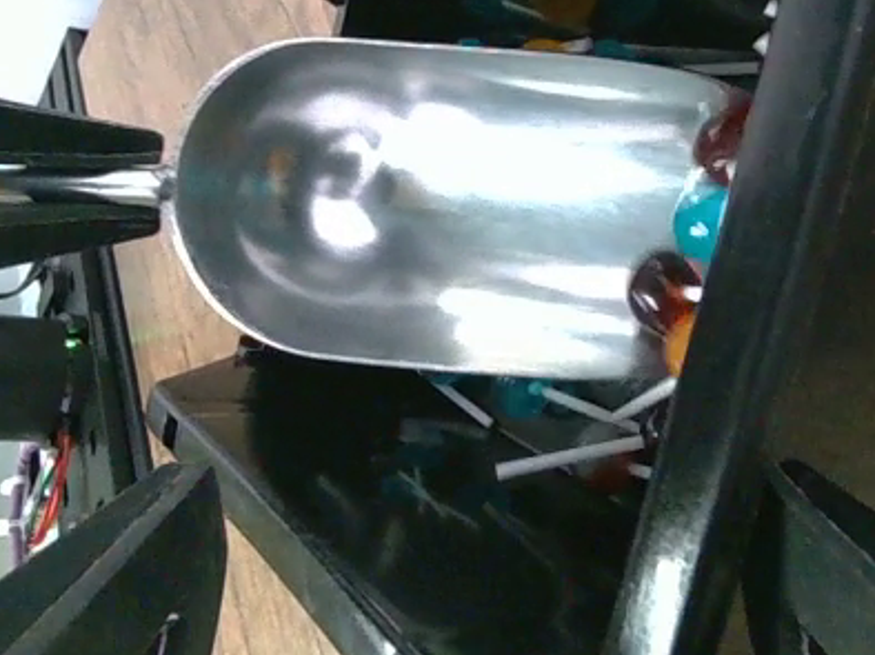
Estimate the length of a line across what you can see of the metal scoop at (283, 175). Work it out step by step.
Actual size ≈ 5.6 cm
Edges: (270, 343), (294, 40)
Size in pixels = √((294 - 270)² + (343 - 40)²) = 304 px
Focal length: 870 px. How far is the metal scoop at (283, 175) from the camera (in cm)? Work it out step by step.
Distance from the camera = focal length · actual size / size in pixels = 870 · 5.6 / 304 = 16.0 cm
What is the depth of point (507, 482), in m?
0.17
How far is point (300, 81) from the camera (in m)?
0.16
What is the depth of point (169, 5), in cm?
47.6
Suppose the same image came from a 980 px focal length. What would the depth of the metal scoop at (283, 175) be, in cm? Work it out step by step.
Distance from the camera = focal length · actual size / size in pixels = 980 · 5.6 / 304 = 18.1 cm
